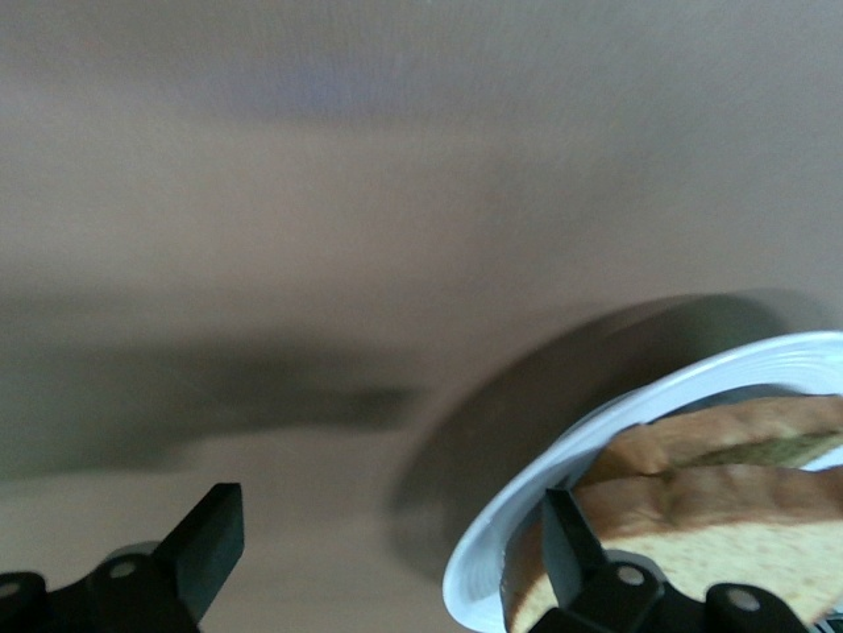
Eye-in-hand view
Best lateral move for the gripper to clear the plate near (804, 363): left.
Toward the plate near (804, 363), the slice near (761, 526) needs a camera-frame move of 3.4 cm right, 5.1 cm up and 2.7 cm forward.
